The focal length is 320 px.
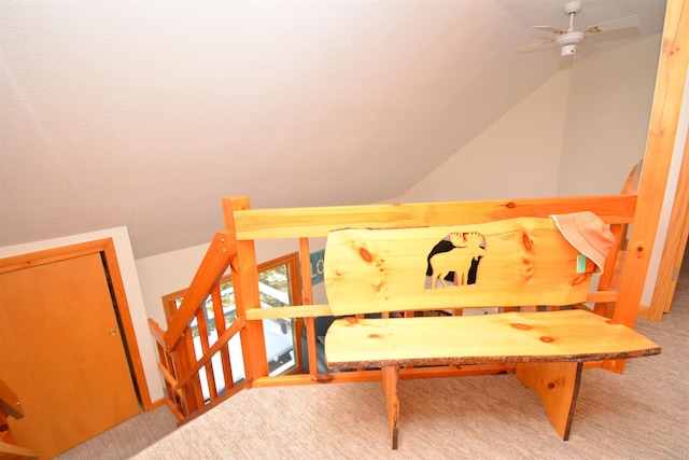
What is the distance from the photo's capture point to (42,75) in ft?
4.66

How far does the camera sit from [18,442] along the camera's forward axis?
2.62 m

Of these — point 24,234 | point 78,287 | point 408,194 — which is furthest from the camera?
point 408,194

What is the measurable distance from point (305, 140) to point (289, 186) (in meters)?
0.76

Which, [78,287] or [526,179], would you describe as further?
[526,179]

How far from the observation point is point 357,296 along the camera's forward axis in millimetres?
1327

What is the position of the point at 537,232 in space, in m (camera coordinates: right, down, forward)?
(0.77, 0.01, 1.30)

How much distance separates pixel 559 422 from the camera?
4.12 ft

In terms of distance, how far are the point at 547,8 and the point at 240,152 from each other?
2.72 meters

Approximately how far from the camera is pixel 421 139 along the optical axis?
4055 millimetres

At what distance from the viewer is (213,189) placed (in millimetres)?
2846

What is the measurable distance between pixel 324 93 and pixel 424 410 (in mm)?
2092

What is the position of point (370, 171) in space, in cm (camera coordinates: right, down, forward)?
(34, -75, 418)

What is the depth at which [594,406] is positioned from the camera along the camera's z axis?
138 centimetres

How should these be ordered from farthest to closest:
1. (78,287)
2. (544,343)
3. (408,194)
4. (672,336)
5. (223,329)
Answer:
1. (408,194)
2. (78,287)
3. (672,336)
4. (223,329)
5. (544,343)

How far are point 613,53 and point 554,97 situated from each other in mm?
706

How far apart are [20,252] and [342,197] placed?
10.7 feet

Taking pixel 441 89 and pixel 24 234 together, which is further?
pixel 441 89

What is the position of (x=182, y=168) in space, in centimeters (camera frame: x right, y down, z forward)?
(-119, -45, 239)

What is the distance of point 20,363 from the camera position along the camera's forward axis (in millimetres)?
2578

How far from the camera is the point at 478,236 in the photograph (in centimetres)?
129

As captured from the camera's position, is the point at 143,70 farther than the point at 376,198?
No

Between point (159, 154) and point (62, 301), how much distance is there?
1.66m
